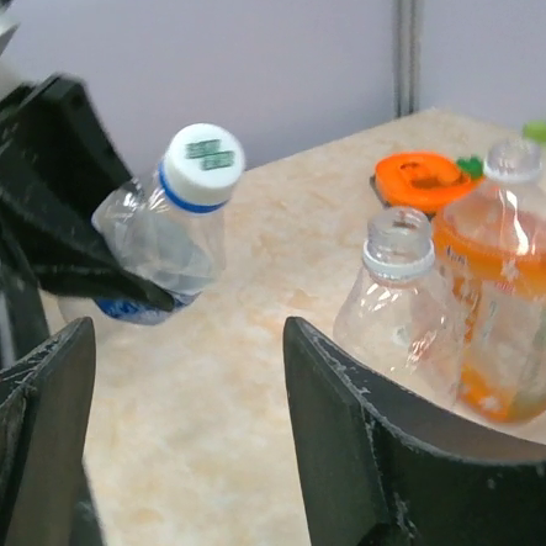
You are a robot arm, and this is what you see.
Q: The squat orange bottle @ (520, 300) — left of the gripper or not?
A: no
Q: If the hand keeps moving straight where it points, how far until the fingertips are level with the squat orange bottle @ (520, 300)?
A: 4 inches in the pointing direction.
